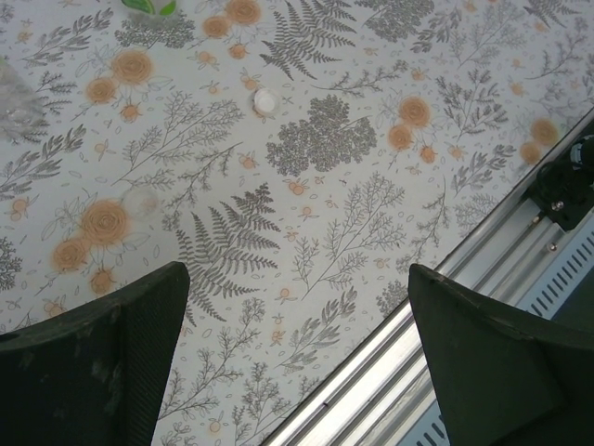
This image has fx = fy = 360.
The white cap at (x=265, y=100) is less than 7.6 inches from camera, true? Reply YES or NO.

NO

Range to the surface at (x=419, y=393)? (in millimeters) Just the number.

366

